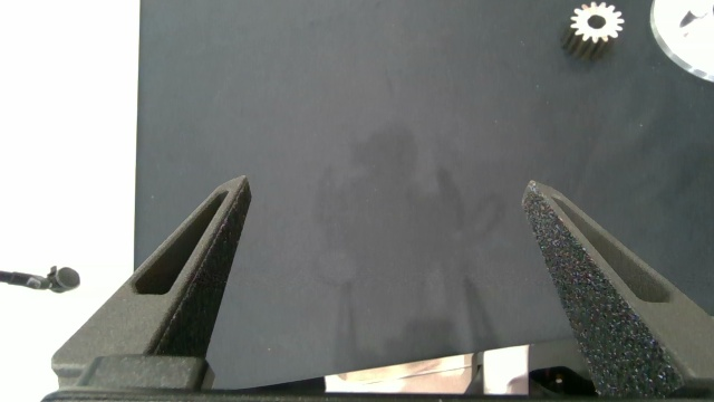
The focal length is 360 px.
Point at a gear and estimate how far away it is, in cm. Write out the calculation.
Location: (591, 34)
Edge pixels: (572, 22), (613, 38)
Span in the image = sqrt((613 - 572)^2 + (38 - 22)^2) = 44 px
Actual span: about 3.7 cm
Distance from the camera = focal length * actual span / span in the image = 360 * 3.7 / 44 = 30.3 cm
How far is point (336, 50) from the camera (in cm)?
38.2
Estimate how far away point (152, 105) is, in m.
0.40
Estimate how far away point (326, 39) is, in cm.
38.7
